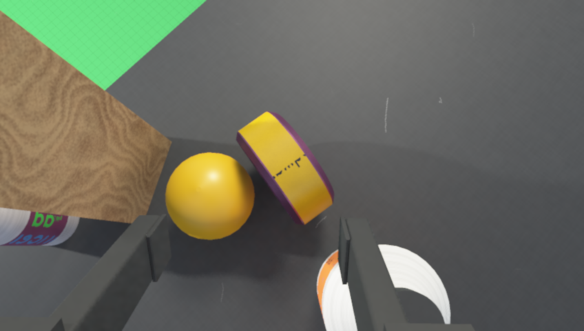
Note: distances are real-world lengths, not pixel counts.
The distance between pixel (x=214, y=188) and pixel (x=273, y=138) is 55 mm.
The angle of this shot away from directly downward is 13 deg.
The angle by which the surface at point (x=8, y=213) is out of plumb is 28 deg.
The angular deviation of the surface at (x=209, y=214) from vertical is 55 deg.
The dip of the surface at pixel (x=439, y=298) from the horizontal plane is 54 deg.
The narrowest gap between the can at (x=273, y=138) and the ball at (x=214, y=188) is 7 mm.
